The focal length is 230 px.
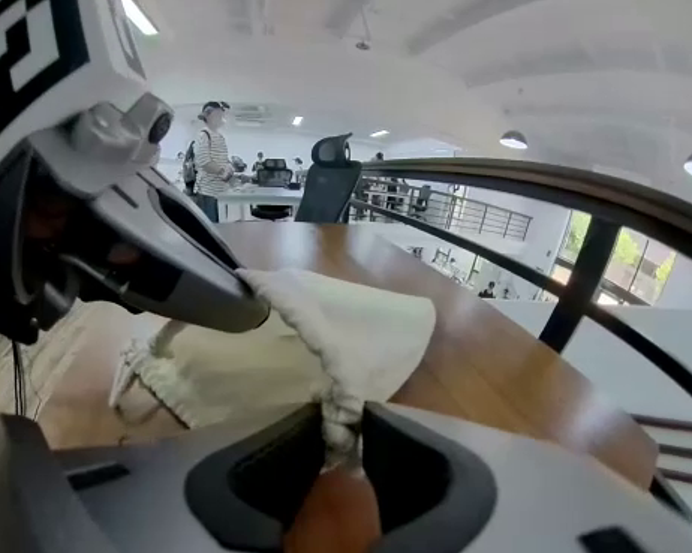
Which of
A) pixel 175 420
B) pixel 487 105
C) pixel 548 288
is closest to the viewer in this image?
pixel 175 420

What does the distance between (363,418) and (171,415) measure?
163 millimetres

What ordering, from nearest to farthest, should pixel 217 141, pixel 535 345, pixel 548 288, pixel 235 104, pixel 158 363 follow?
pixel 158 363
pixel 535 345
pixel 548 288
pixel 217 141
pixel 235 104

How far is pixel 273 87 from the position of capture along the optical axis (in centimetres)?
325.8

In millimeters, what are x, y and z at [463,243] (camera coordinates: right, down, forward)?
(342, -99, 618)

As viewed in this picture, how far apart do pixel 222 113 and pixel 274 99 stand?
2492mm

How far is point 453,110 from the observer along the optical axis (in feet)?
13.36

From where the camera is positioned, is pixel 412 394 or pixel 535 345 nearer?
pixel 412 394

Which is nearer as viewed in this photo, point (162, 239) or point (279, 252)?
point (162, 239)

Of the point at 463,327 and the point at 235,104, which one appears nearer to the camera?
the point at 463,327

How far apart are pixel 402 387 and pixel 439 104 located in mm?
5639

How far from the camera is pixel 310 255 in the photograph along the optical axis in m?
0.52

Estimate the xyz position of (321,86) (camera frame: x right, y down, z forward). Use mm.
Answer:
(-423, -3445, 3440)

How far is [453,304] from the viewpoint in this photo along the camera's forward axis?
1.211ft

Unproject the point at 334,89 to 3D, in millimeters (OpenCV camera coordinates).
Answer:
(-187, -3441, 3528)

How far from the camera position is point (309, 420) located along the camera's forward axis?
7.8cm

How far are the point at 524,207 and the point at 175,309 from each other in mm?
8073

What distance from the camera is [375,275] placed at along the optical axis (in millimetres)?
454

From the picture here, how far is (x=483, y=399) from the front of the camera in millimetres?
190

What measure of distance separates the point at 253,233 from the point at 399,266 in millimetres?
440

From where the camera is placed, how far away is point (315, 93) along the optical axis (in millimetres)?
3539

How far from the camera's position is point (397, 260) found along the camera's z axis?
560 millimetres

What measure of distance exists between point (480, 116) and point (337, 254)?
5892mm
